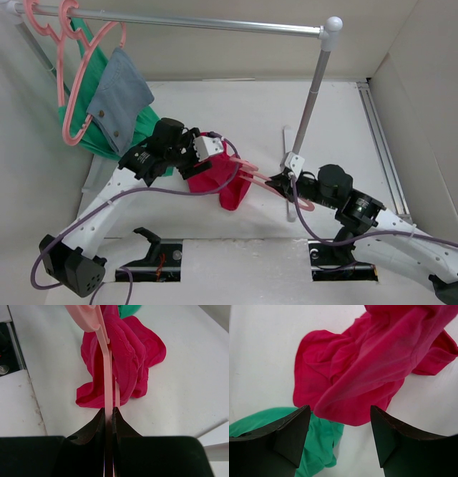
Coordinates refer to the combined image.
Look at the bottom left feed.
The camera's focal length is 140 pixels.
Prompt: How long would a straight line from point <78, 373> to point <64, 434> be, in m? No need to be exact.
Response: Approx. 0.16 m.

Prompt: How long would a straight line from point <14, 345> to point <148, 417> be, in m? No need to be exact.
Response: Approx. 0.43 m.

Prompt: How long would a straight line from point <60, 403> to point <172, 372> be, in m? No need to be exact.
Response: Approx. 0.33 m.

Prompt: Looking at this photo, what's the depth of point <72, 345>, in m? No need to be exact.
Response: Approx. 0.43 m.

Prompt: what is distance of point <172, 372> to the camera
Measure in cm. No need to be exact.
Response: Approx. 43 cm.

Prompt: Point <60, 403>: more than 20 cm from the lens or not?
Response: Yep.

